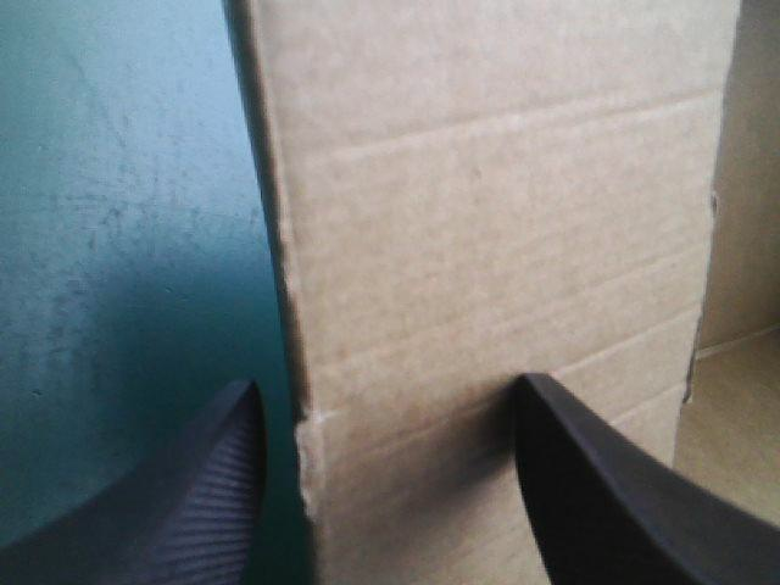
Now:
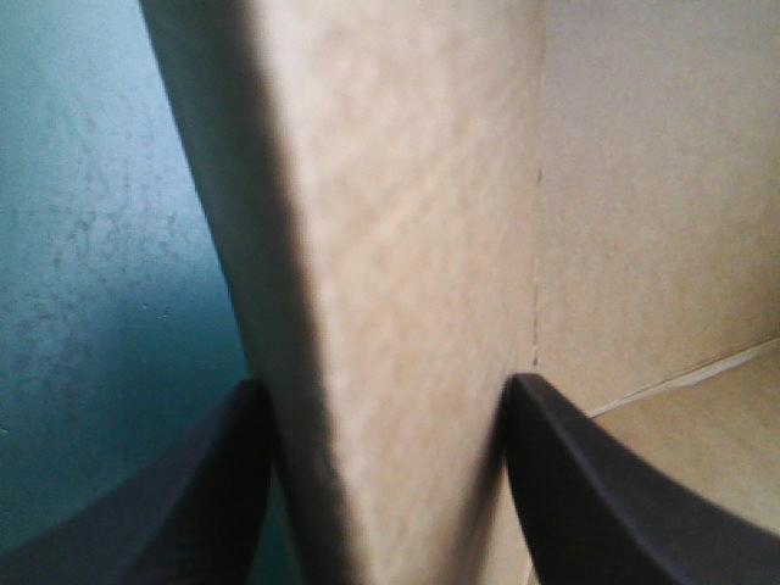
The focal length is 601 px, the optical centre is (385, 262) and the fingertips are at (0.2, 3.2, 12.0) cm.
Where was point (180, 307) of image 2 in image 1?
[199, 293]
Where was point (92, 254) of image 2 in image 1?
[122, 239]
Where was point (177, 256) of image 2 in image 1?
[198, 247]
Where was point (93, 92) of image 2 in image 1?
[129, 92]
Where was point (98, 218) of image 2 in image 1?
[129, 207]
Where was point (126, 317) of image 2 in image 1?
[150, 298]
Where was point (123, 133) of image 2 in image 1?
[155, 132]
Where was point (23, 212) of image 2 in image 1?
[63, 197]
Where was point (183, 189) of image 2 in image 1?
[205, 186]
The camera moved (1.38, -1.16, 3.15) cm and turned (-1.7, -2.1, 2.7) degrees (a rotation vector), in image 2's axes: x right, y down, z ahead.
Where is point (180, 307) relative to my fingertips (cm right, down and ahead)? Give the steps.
Match in image 1: (199, 293)
Lens distortion: small
Without the rotation = (199, 293) rotated by (1.7, 2.1, -2.7) degrees = (224, 283)
Disparity in x = 224 − 180 = 44 px
Pixels from centre = 224 − 385 = -161 px
Depth = (focal length × move right − pixels from centre × move ahead) / disparity = (601 × 1.38 − (-161) × 3.15) / 44 = (829.38 − (-507.15)) / 44 = 1336.53 / 44 = 30.4 cm
Right of the camera = (x − centre x) × depth / focal length = (180 − 385) × 30.4 / 601 = -10.4 cm
Down from the camera = (y − centre y) × depth / focal length = (307 − 262) × 30.4 / 601 = 2.3 cm
Offset = (right, down, depth) − fingertips = (-10.4, 2.3, 30.4) − (0.2, 3.2, 12.0) = (-10.6, -0.9, 18.4) cm
Would the fingertips close on that exact spot? no
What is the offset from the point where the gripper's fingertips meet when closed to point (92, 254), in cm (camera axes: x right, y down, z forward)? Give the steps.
Match in image 1: (122, 239)
Lens distortion: small
Without the rotation = (122, 239) rotated by (1.7, 2.1, -2.7) degrees = (146, 233)
Disparity in x = 146 − 92 = 54 px
Pixels from centre = 146 − 385 = -239 px
Depth = (focal length × move right − pixels from centre × move ahead) / disparity = (601 × 1.38 − (-239) × 3.15) / 54 = (829.38 − (-752.85)) / 54 = 1582.23 / 54 = 29.3 cm
Right of the camera ≈ -14.1 cm
Down from the camera ≈ -0.4 cm
Offset = (right, down, depth) − fingertips = (-14.1, -0.4, 29.3) − (0.2, 3.2, 12.0) = (-14.3, -3.6, 17.3) cm
Would the fingertips close on that exact spot? no
